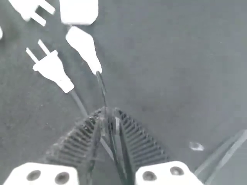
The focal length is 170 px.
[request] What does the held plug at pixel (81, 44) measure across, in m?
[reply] 0.019 metres
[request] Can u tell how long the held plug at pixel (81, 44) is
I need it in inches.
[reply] 1.9 inches
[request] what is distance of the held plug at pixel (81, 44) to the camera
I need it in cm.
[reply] 18.0 centimetres
